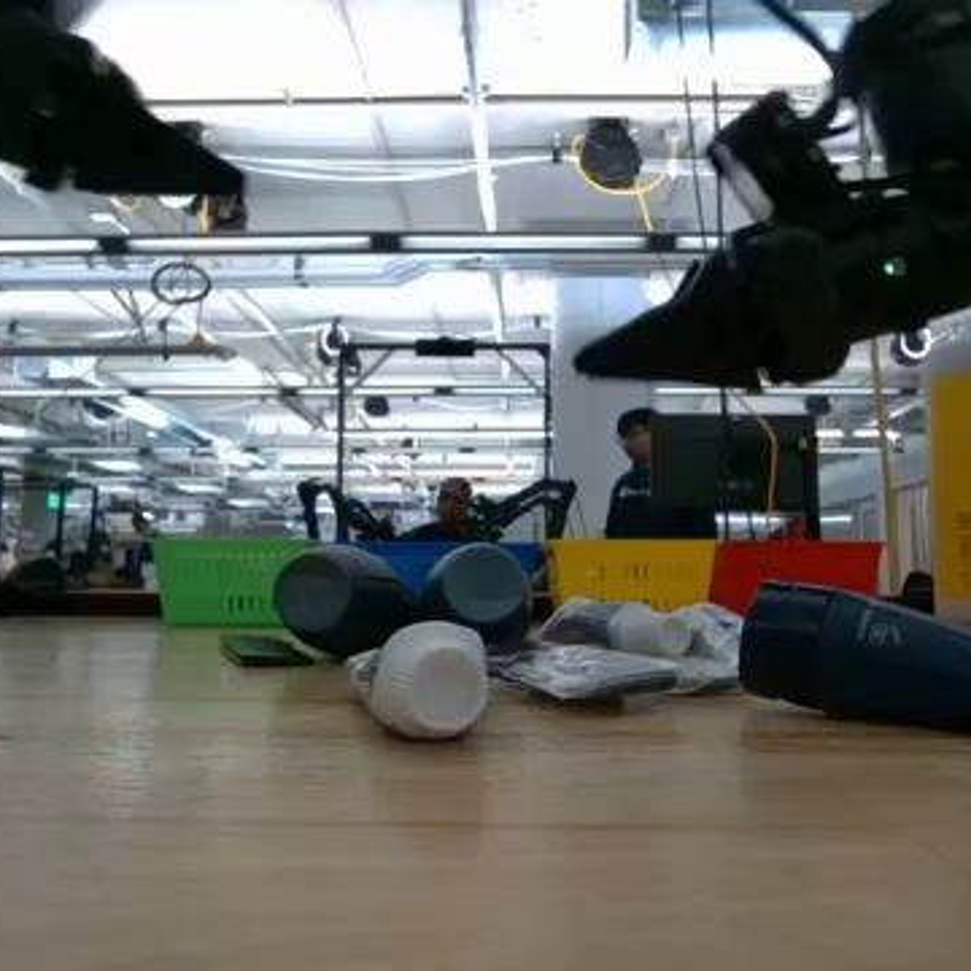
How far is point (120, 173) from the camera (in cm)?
40.2
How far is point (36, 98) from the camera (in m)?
0.33
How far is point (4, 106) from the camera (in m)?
0.33
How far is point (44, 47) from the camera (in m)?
0.33
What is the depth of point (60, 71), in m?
0.37
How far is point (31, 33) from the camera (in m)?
0.32
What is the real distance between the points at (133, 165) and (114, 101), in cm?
2.8
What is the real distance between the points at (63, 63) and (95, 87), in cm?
1.5
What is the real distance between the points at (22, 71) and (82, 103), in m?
0.06
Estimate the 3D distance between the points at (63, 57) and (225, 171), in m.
0.08
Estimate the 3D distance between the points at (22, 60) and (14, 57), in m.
0.003
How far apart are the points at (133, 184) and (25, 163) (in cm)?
7.4
